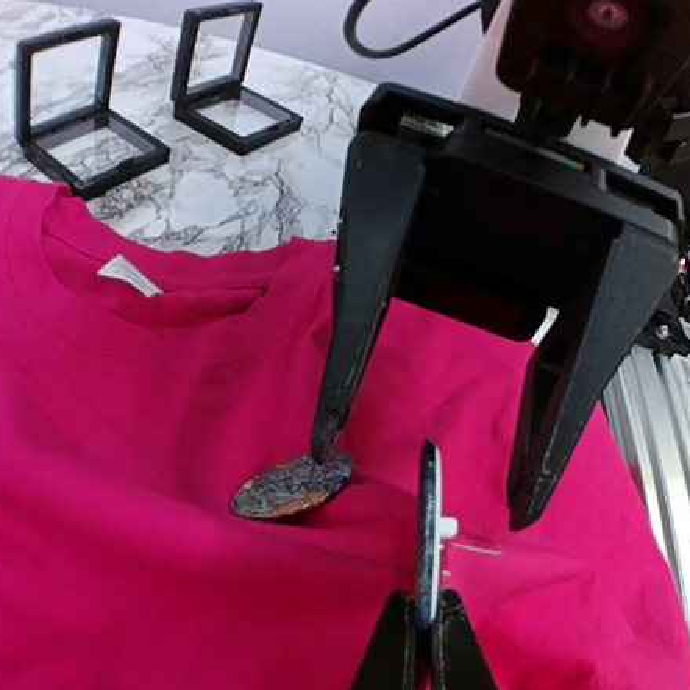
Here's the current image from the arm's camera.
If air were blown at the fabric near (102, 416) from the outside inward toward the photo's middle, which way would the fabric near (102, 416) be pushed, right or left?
right
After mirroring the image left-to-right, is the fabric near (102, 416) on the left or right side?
right
